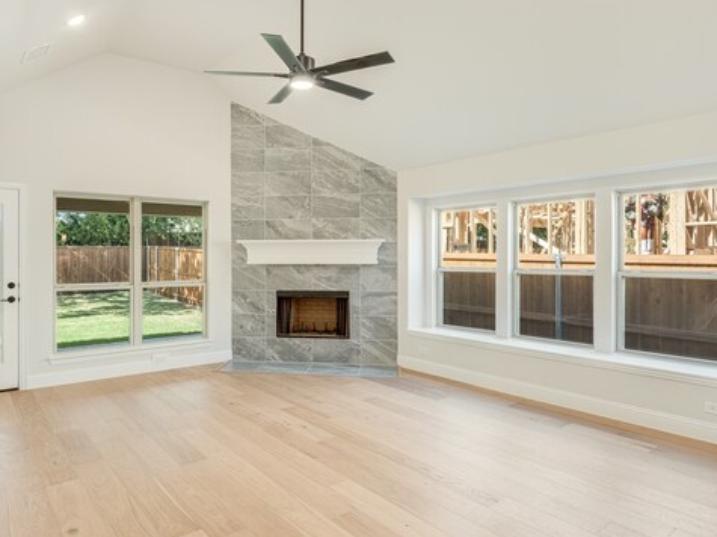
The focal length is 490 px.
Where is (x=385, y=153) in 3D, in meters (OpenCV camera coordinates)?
(0.31, -1.38, 5.80)

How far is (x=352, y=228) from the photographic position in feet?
20.3

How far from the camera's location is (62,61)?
4.61 meters

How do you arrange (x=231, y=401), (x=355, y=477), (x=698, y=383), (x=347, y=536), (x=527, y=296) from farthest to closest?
(x=527, y=296) > (x=231, y=401) > (x=698, y=383) > (x=355, y=477) > (x=347, y=536)

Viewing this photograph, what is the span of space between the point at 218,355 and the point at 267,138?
2.94m

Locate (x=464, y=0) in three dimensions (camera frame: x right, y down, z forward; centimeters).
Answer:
(75, -192, 352)

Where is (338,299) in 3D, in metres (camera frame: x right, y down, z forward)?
(-0.27, 0.40, 6.41)

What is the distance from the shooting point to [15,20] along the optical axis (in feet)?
9.58

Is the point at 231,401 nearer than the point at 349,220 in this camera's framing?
Yes

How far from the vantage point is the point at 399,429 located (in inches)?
159

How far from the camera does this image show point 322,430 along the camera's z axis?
155 inches

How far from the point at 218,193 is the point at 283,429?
345cm

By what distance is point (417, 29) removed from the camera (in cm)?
391

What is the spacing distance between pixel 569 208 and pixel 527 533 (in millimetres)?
3370

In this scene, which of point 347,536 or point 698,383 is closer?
point 347,536

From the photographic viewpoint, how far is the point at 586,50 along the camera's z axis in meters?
3.56

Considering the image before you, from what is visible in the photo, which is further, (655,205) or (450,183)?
(450,183)

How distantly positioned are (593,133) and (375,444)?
321 centimetres

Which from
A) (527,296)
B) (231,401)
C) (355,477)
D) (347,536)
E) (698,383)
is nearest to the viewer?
(347,536)

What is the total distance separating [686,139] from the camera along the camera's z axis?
3.92 metres

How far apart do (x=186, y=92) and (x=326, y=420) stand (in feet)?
14.4

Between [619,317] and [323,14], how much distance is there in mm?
3816

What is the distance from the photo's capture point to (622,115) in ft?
13.3
